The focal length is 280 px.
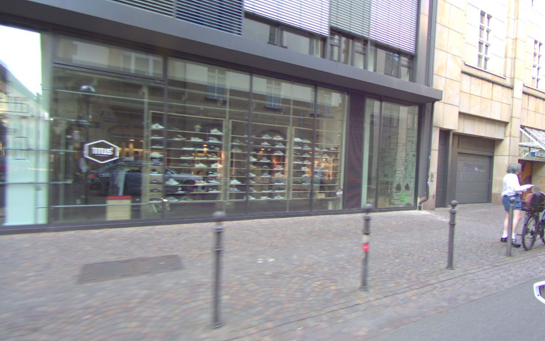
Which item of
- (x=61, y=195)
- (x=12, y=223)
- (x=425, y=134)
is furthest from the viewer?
(x=425, y=134)

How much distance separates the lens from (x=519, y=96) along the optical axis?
14062 mm

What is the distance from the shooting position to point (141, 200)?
621 centimetres

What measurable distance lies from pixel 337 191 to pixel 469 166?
9.01m

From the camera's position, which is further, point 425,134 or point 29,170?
point 425,134

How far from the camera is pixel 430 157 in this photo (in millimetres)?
10855

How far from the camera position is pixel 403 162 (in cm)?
1095

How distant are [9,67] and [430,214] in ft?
37.3

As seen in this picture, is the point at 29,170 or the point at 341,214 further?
the point at 341,214

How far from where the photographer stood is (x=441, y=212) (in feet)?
31.6

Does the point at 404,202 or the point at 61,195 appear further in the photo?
the point at 404,202

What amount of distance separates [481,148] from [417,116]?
6.06m

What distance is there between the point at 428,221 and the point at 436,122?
476 centimetres

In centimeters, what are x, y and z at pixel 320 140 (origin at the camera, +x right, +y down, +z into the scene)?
(169, -102, 982)

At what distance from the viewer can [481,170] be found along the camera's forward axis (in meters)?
14.1

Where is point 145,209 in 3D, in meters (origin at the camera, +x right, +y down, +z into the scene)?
(-2.81, 0.83, 6.25)

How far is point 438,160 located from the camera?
38.3 ft

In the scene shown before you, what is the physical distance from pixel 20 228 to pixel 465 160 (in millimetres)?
16212

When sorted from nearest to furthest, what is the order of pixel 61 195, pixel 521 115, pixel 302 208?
pixel 61 195 < pixel 302 208 < pixel 521 115

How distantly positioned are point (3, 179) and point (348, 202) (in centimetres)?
838

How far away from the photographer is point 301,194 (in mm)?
9954

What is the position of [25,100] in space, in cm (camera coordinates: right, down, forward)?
(-481, -130, 552)

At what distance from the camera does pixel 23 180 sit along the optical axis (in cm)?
551
